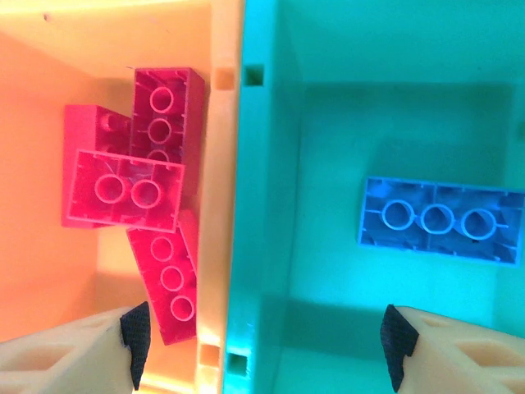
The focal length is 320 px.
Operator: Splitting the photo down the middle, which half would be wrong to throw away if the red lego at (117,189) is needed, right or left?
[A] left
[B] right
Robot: [A] left
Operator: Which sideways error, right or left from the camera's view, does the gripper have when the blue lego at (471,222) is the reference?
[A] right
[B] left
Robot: [B] left
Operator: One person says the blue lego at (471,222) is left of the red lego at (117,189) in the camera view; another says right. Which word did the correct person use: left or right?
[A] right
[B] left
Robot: [A] right
